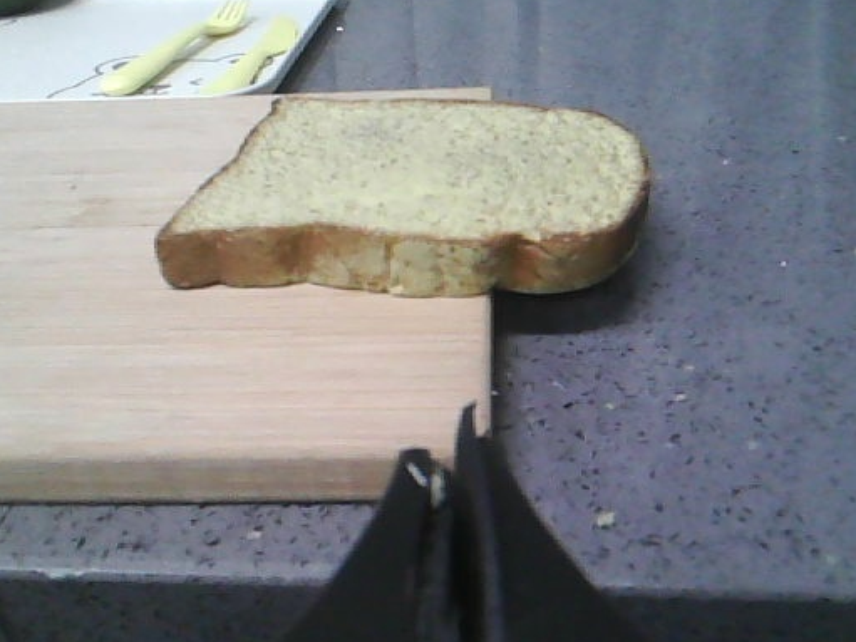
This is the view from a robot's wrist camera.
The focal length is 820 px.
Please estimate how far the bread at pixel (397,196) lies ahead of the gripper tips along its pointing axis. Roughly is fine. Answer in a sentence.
Only counting the approach direction, the bread at pixel (397,196) is forward of the fingertip plane by 15 centimetres.
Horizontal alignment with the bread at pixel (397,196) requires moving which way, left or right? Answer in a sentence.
To center on the bread at pixel (397,196), the arm must translate left.
